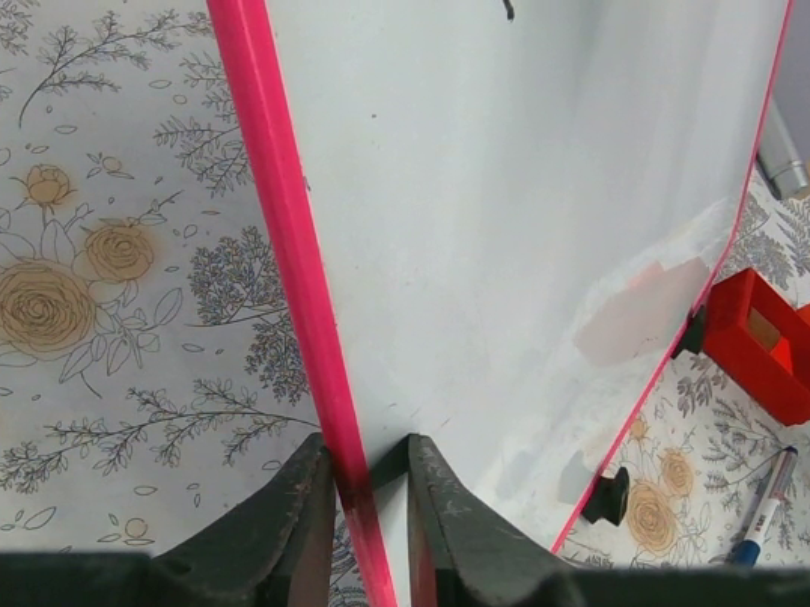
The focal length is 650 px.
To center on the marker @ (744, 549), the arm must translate right.
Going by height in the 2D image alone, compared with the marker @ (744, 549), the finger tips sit higher.
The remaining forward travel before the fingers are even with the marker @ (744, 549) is 8 cm.
